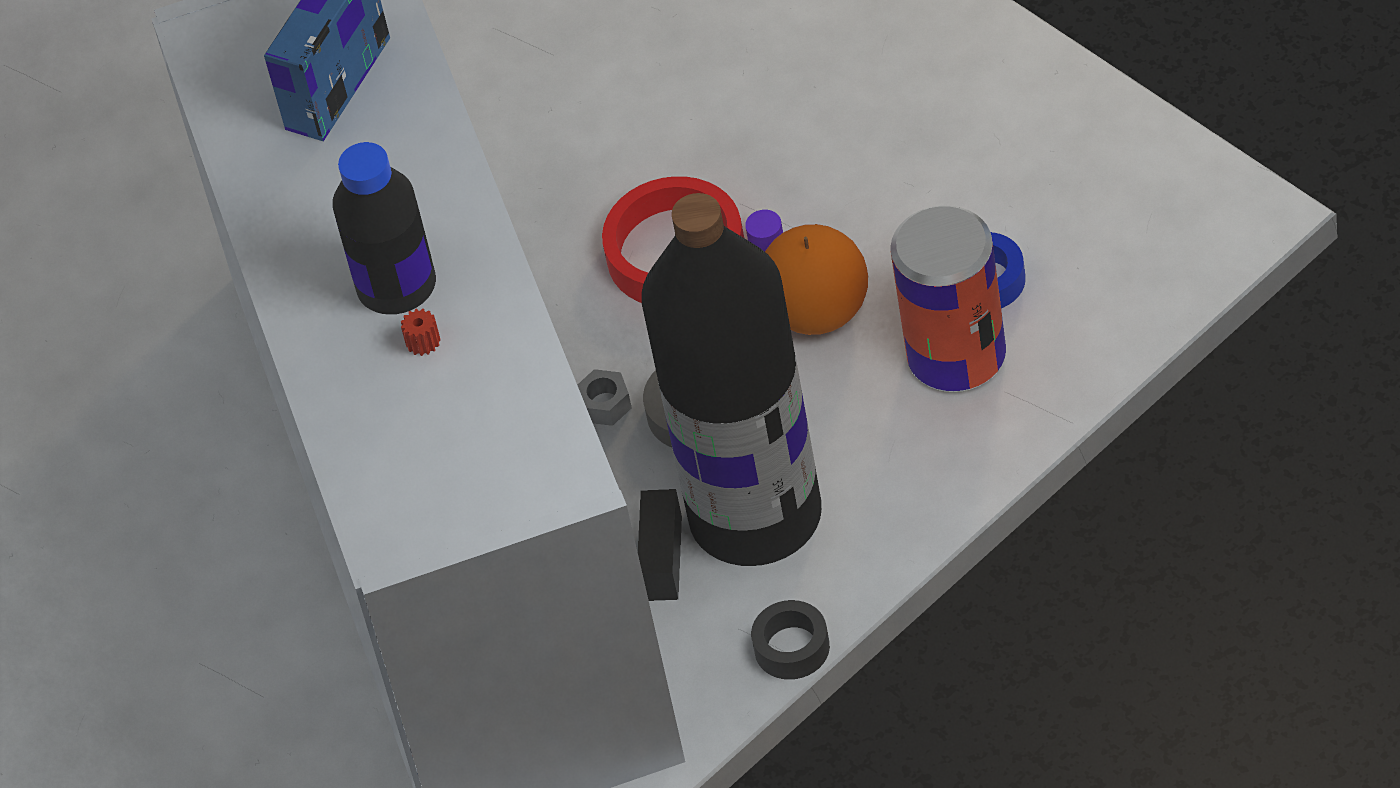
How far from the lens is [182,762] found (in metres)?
3.43

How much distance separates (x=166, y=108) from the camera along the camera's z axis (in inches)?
148.50

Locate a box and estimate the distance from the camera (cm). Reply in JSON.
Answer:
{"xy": [324, 60], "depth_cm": 333.4}

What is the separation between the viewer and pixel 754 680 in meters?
3.42

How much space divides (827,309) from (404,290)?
0.38 metres

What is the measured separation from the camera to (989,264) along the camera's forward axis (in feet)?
11.33

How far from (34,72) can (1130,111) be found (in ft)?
2.56

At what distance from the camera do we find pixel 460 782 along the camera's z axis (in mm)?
3325

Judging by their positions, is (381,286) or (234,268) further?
(234,268)

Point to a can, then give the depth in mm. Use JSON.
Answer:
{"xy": [948, 298], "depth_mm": 3451}

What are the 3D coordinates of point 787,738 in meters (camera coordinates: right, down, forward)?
(0.071, 0.278, 4.324)

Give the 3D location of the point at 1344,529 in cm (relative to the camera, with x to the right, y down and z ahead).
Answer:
(52.7, 11.1, 438.0)

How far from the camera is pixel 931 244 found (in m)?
3.46

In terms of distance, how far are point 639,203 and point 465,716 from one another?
502 millimetres

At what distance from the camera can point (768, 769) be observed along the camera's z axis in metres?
4.31

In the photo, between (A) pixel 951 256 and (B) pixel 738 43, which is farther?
(B) pixel 738 43

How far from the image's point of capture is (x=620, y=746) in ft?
10.99

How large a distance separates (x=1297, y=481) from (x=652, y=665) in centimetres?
123.8

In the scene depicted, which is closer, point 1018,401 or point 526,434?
point 526,434
